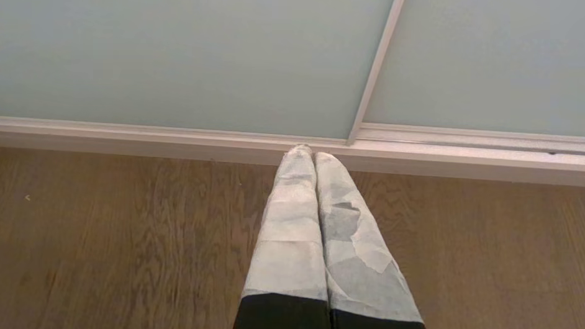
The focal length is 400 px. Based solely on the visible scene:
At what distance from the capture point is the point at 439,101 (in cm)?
63.6

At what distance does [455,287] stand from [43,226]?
75.2 cm

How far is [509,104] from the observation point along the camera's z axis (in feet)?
2.10

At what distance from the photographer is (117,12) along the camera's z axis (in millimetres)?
510

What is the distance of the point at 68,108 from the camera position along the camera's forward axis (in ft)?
2.29

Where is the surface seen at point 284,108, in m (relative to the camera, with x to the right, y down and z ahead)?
(-0.015, -0.092, 0.662)

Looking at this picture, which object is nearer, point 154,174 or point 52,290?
point 52,290

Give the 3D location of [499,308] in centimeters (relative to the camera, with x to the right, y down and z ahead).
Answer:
(36.1, 25.2, 69.7)

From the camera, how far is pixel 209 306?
2.153 ft

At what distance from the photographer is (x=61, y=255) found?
2.228 feet

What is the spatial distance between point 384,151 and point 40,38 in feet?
1.91

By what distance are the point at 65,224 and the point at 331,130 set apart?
51.4 centimetres

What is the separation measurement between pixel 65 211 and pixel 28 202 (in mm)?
76

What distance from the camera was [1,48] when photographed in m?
0.57

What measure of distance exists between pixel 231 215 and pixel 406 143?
348 millimetres

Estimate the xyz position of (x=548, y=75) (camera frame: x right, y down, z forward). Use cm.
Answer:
(36.6, -12.7, 59.1)

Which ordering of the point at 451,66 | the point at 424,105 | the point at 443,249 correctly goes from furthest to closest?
1. the point at 443,249
2. the point at 424,105
3. the point at 451,66

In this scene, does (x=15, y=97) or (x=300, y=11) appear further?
(x=15, y=97)

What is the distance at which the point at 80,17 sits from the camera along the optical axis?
0.52 metres

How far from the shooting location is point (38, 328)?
2.027 feet

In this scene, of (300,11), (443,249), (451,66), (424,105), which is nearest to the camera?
(300,11)

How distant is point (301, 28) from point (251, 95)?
15.4cm

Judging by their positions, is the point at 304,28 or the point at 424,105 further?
the point at 424,105
